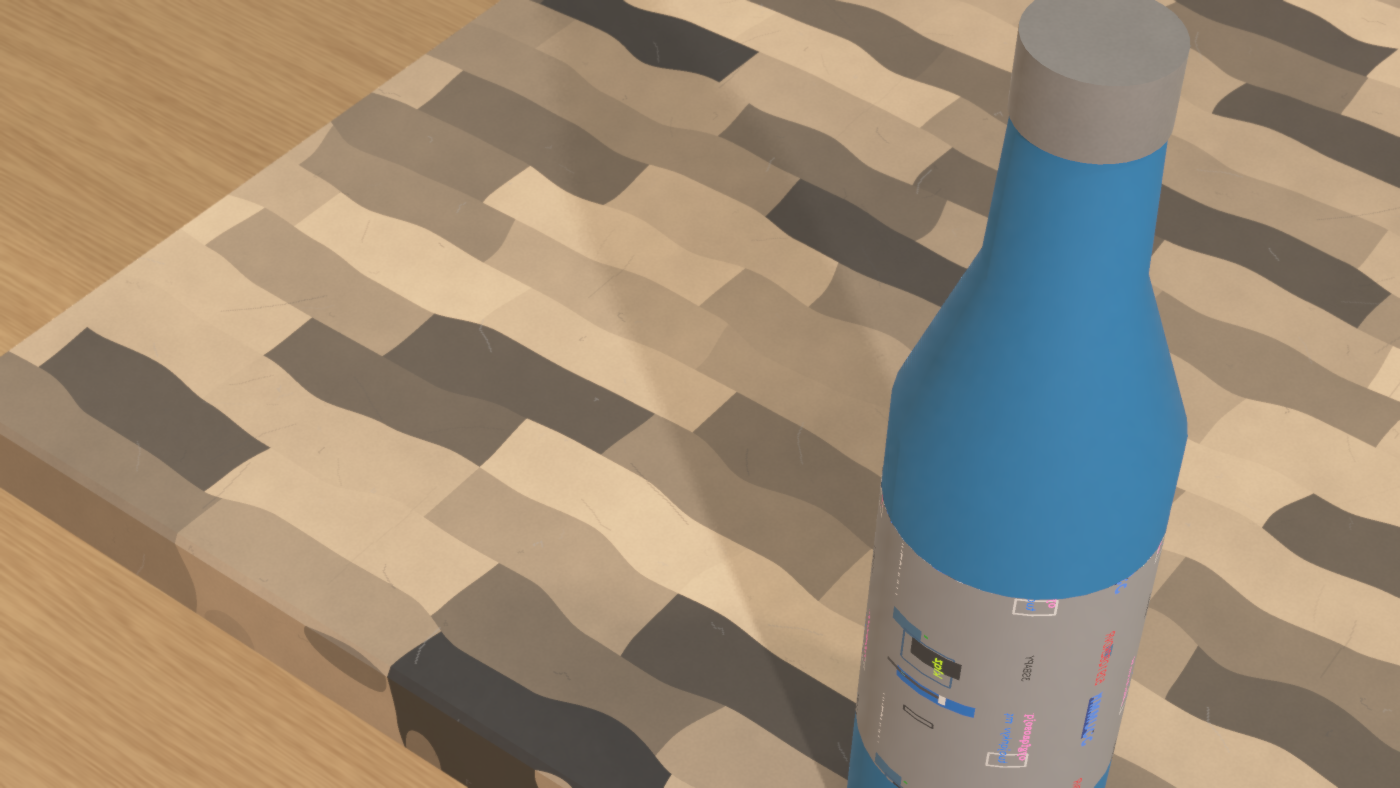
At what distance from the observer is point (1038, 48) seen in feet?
1.369

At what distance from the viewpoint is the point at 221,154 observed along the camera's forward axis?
175.6cm

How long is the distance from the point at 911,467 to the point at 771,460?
19.2 cm

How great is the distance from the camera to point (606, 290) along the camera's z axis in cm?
71.6

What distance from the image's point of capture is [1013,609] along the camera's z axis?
0.483 meters

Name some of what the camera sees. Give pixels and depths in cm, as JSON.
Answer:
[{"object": "bottle", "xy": [1034, 436], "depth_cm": 45.7}]

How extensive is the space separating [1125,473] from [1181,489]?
8.11 inches

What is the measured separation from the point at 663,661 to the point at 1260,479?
17.9 cm

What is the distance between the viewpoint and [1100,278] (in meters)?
0.440

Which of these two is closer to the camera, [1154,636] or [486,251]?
[1154,636]

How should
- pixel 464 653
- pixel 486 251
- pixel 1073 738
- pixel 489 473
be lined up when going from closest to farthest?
1. pixel 1073 738
2. pixel 464 653
3. pixel 489 473
4. pixel 486 251

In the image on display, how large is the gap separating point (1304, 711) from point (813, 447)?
0.497 ft

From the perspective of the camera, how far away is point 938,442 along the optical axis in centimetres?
46.9

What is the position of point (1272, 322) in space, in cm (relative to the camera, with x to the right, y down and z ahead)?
(17.0, -2.1, 71.3)

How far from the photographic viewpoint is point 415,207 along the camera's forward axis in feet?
2.432

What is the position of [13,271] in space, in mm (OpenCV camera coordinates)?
(-474, -85, 1658)

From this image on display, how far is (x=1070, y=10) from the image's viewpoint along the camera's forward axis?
16.76 inches

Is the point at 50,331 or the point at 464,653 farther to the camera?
the point at 50,331
